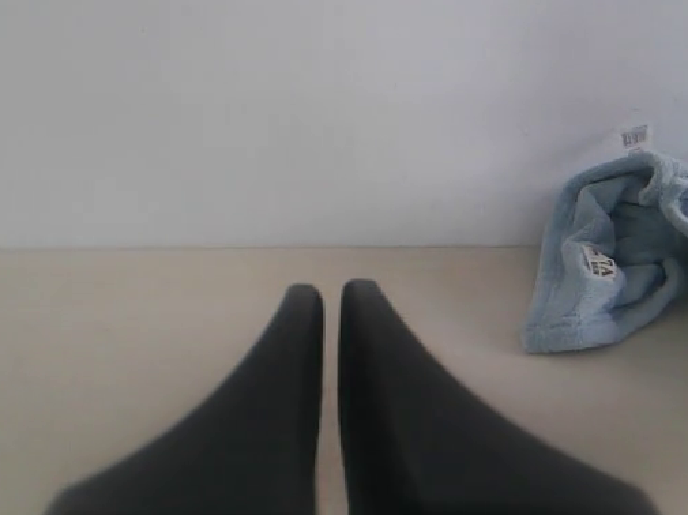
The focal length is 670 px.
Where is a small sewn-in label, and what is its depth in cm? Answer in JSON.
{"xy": [601, 266], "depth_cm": 52.0}
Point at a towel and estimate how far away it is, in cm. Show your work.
Position in the image: (638, 226)
Opposite edges: (644, 151), (645, 323)
Size in pixels = √((645 − 644)² + (323 − 151)²) = 172 px
Physical size ≈ 13.9 cm
Distance = focal length × physical size ÷ size in pixels = 670 × 13.9 ÷ 172 = 54.1 cm
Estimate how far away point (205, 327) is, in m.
0.566
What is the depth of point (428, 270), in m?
0.657
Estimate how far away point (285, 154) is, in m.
0.676
